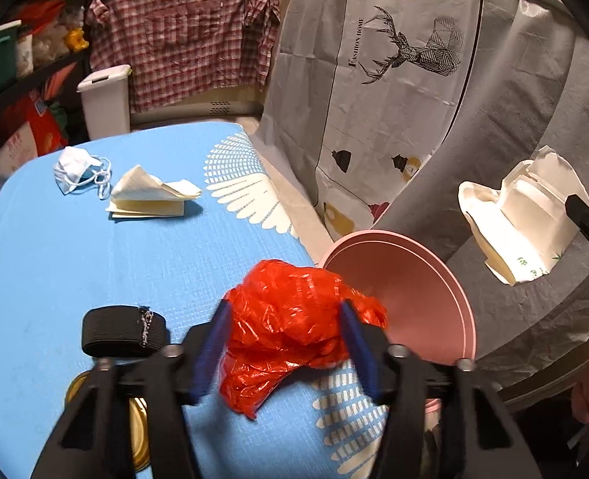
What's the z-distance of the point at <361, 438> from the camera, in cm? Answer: 12.6 centimetres.
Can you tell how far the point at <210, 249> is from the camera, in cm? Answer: 20.8 centimetres.
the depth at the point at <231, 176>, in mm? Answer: 280 millimetres.
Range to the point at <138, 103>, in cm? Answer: 75.7 centimetres.
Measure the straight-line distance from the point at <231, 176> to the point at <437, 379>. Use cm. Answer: 28.0 centimetres.
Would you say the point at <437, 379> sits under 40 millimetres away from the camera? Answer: No.
